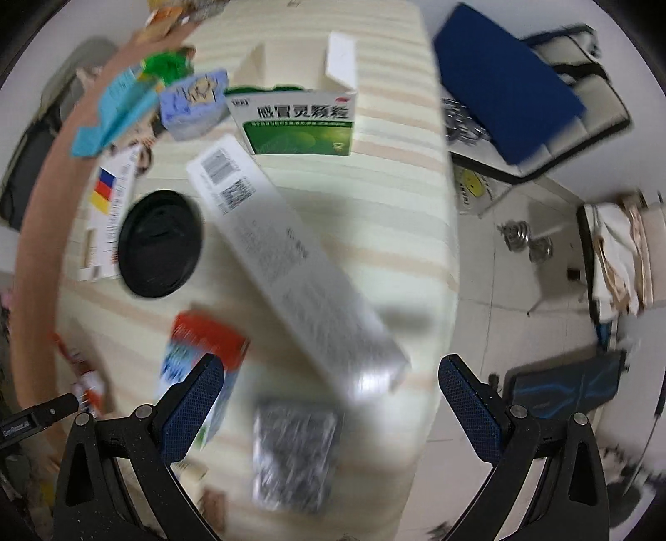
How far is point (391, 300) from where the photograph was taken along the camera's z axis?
195 millimetres

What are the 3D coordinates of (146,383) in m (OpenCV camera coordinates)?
(-0.171, 0.093, 0.182)

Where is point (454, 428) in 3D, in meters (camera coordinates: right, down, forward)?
(0.538, 0.629, 0.893)

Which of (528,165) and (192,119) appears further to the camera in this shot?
(528,165)

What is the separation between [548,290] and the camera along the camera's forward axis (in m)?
0.979

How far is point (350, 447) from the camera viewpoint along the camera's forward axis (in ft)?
0.594

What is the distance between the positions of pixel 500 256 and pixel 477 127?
647 millimetres

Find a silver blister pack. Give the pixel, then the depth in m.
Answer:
(295, 462), 0.177 m

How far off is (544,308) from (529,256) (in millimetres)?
283

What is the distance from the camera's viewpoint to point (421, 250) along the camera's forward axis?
0.200 m

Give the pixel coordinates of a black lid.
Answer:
[160,244]

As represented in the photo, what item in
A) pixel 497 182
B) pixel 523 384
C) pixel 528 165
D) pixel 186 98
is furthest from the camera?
pixel 497 182

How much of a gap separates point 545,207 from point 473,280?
74.0cm

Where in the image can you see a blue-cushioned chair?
(520,83)

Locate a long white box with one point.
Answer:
(291, 266)

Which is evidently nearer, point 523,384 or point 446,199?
point 446,199

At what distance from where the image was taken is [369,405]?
186 millimetres

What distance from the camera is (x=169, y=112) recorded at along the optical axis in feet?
0.576

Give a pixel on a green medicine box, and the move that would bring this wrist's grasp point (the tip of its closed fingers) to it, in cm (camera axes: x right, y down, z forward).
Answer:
(300,124), offset (-2.3, -15.5, 3.7)

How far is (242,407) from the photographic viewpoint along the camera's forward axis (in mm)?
183

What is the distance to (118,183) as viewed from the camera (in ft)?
0.646

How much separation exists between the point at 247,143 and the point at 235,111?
4.3cm

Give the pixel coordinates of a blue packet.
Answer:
[112, 112]
